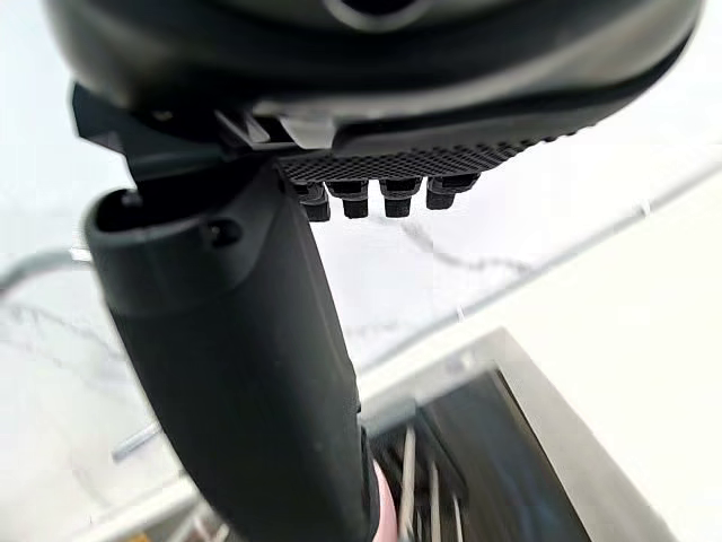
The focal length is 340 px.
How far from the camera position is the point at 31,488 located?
0.57 metres

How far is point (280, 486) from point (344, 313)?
1.274 ft

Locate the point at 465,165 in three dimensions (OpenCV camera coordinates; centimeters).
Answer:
(2.3, -2.5, 7.9)

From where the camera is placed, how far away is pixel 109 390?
51.4 centimetres

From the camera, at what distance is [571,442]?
0.645 feet

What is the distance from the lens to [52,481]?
1.824 ft

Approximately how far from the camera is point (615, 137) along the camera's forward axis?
1.215 ft

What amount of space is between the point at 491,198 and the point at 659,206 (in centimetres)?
17.8

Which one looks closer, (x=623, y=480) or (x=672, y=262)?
(x=623, y=480)

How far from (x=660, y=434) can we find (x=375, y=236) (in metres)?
0.32

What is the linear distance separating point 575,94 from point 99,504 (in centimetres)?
79.5

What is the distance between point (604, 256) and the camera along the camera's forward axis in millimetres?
338

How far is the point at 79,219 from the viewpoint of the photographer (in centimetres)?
40.9

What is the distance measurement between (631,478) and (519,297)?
0.22 m

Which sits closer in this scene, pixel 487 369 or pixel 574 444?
pixel 574 444

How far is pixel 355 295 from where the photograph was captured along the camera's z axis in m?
0.44

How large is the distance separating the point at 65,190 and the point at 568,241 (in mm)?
591

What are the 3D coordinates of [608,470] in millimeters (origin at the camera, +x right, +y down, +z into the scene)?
(132, 106, 185)

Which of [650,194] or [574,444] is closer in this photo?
[574,444]

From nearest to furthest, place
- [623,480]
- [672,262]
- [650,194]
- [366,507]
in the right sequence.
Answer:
[366,507] → [623,480] → [672,262] → [650,194]

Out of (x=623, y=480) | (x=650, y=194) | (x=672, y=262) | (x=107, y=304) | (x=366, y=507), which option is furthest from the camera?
(x=650, y=194)

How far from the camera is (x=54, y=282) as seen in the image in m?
0.46

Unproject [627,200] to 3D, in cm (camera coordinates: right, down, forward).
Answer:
(29.0, -8.3, 37.8)
